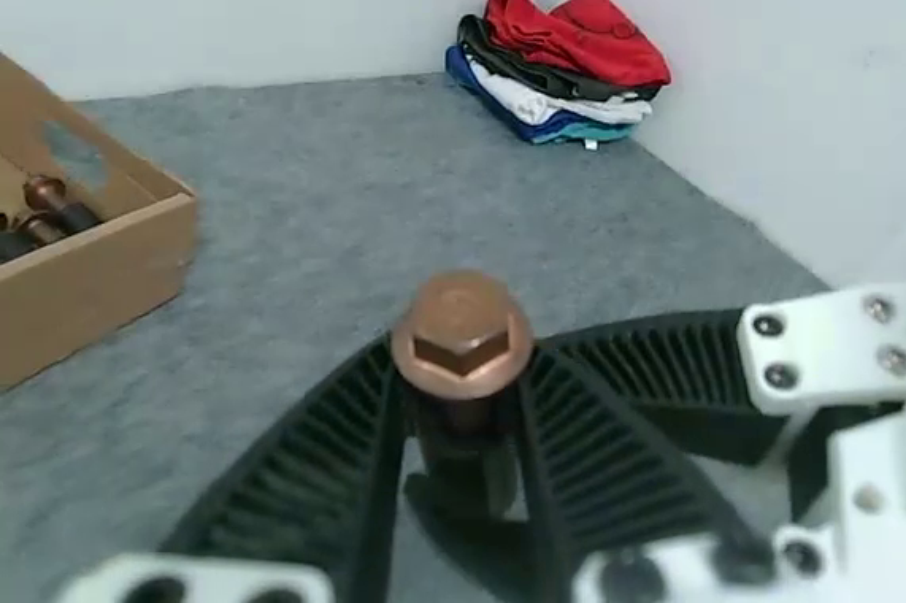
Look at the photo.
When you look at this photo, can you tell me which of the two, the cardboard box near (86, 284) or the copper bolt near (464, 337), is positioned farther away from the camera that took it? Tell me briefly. The cardboard box lies farther out.
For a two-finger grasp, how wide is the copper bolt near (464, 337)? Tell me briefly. The copper bolt near (464, 337): about 2.1 cm.
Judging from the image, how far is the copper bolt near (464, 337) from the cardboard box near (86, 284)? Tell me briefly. Best guess: 27.2 cm.
